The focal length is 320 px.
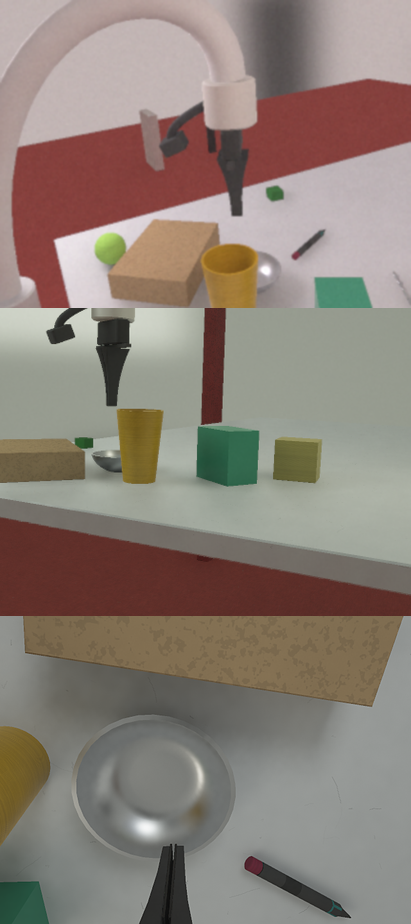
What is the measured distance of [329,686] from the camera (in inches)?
6.75

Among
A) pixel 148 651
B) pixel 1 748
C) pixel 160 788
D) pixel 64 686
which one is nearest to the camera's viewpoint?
pixel 148 651

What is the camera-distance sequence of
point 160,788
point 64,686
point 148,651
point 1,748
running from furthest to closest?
point 160,788
point 64,686
point 1,748
point 148,651

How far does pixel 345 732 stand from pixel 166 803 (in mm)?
140

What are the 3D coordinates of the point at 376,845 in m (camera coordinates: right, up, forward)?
(0.142, -0.063, 0.267)

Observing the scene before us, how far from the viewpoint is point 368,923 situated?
301mm

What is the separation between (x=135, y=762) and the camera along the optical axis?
0.747 feet

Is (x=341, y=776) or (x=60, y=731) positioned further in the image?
(x=341, y=776)

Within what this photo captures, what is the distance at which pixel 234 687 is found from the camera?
0.215 metres

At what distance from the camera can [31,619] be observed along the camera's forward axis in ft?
0.506

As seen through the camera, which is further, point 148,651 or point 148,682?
point 148,682

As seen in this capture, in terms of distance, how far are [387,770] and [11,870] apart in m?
0.307

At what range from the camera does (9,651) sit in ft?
0.660

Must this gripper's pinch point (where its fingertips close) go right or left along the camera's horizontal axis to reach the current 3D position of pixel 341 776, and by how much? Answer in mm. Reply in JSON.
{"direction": "right", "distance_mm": 114}

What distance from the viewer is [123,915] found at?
0.286m

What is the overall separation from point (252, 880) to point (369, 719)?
0.517ft

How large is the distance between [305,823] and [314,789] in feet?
0.097

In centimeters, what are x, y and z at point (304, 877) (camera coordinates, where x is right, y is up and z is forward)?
(8.5, -9.3, 27.7)

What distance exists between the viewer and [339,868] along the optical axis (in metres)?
0.275

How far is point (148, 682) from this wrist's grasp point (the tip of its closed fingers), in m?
0.128

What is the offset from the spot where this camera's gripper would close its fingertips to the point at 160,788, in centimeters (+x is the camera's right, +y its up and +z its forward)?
(-2.0, 2.3, 10.8)

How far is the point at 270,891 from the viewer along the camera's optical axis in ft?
0.924

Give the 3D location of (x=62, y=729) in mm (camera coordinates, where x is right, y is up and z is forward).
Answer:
(-98, 28, 221)

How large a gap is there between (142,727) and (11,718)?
9.1cm

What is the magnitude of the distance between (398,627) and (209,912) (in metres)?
0.253
